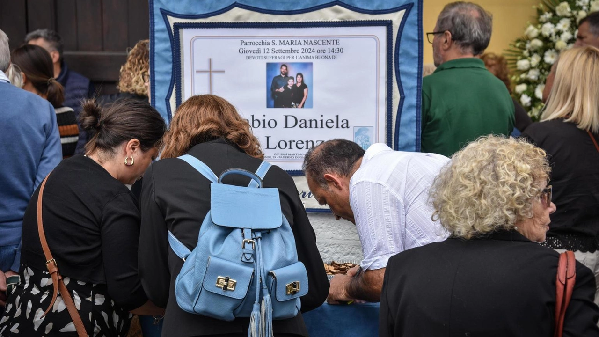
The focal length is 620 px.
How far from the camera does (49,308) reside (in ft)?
6.83

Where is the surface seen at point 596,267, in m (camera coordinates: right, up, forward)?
(1.45, -0.48, 3.02)

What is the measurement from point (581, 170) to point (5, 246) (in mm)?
2672

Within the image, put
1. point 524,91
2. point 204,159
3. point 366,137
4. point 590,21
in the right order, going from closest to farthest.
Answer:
point 204,159 < point 366,137 < point 590,21 < point 524,91

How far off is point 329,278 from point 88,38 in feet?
9.50

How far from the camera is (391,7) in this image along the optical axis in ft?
9.48

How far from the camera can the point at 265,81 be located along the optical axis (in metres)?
3.01

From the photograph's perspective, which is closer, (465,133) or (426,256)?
(426,256)

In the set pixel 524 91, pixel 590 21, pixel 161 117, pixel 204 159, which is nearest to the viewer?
pixel 204 159

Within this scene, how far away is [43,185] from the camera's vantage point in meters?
2.16

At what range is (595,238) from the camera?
302cm

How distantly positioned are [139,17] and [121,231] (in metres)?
2.84

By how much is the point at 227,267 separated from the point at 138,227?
0.54 m

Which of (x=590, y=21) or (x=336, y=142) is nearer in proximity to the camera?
(x=336, y=142)

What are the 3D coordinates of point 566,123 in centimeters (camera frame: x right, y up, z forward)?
(131, 22, 304)

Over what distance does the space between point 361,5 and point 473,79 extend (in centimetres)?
80

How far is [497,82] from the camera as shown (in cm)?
338

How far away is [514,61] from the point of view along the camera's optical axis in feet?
16.6

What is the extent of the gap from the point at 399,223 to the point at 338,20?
1.17 meters

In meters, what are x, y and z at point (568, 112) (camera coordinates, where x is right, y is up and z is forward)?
(1.33, 0.28, 3.07)

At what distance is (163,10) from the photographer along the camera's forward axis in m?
3.03

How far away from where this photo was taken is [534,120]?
4.91m

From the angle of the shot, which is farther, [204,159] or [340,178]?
[340,178]
